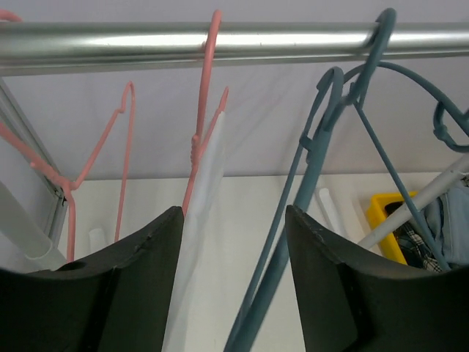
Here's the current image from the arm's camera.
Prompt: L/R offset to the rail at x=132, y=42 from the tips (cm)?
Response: 4.4 cm to the left

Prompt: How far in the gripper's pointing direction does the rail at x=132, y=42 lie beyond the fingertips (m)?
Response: 0.044 m

